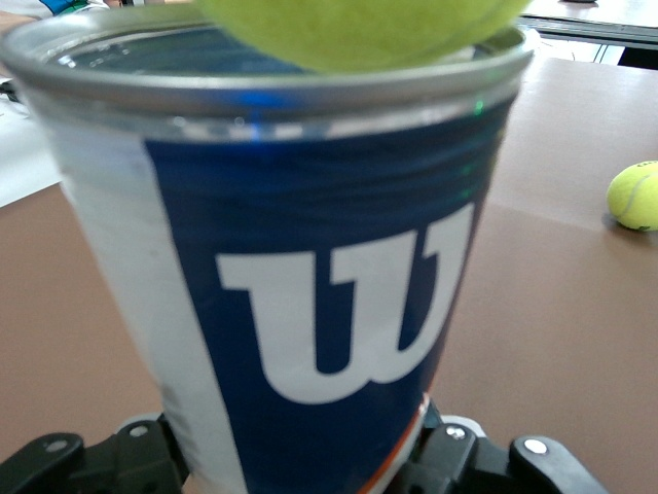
The label seen at (308, 289) has a depth from the camera of 0.06 meters.
From the camera's viewpoint, the farther of pixel (623, 297) and pixel (448, 367) is pixel (623, 297).
The camera is separated from pixel (395, 380) by 0.08 meters.
Looking through the camera, pixel (167, 424) is about 0.12 meters away.
The estimated depth of pixel (265, 122) from the camera is 0.05 meters.
